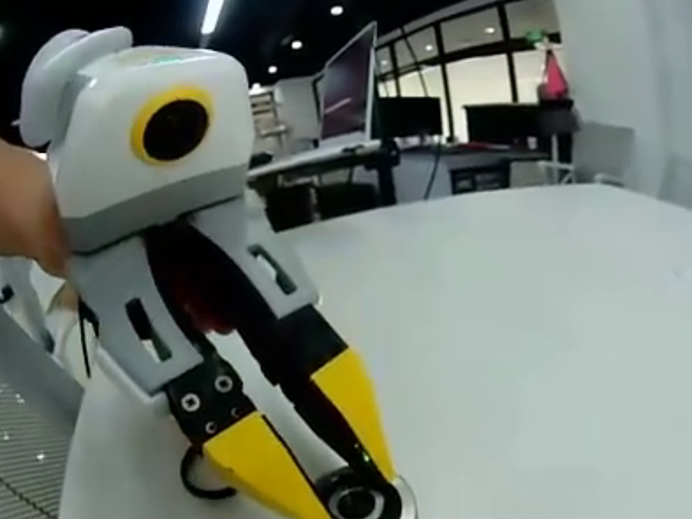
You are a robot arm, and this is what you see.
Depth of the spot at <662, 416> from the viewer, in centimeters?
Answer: Looks like 13.2 cm.
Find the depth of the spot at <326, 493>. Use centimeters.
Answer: Around 11.1 cm.
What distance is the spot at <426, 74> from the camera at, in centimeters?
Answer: About 367.3 cm from the camera.
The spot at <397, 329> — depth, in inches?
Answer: Maybe 9.9 in.
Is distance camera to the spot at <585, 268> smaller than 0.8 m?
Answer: Yes
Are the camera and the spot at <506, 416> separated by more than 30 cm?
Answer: No
